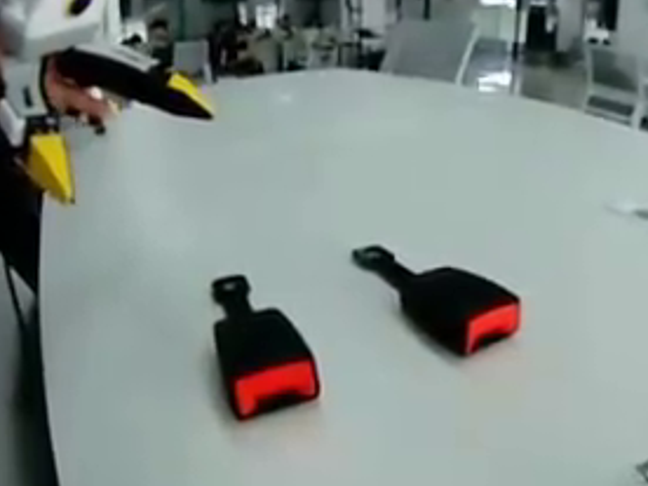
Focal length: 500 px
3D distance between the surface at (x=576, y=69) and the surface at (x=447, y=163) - 5383 mm
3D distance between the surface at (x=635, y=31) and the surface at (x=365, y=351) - 5382 mm
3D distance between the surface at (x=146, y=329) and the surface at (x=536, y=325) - 271 mm
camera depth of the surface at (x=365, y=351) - 298 mm
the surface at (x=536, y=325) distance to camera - 314 mm
